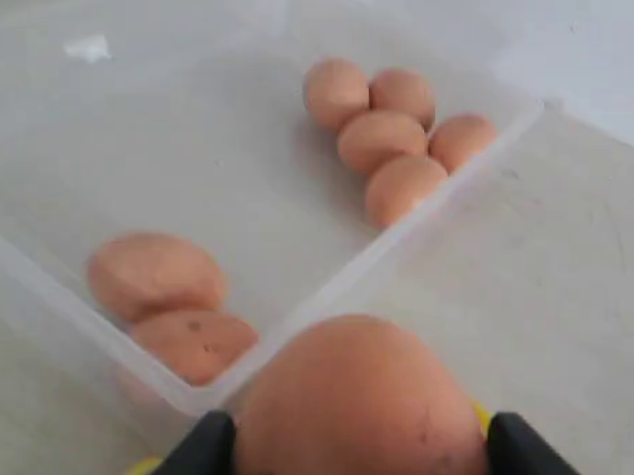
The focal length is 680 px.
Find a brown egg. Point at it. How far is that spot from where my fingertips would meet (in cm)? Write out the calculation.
Where the fingertips would meet: at (363, 461), depth ~ 12.0 cm
Brown egg: at (406, 178), depth ~ 37.1 cm
Ahead = object depth - fingertip depth = 37.1 - 12.0 = 25.1 cm
Right of the fingertips ~ 2.2 cm
Down from the fingertips ~ -8.8 cm
Distance = sqrt(ahead**2 + right**2 + down**2) = sqrt(25.1**2 + 2.2**2 + (-8.8)**2) = 26.7 cm
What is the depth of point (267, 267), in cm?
36.2
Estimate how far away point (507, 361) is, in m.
0.35
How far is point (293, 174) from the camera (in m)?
0.43
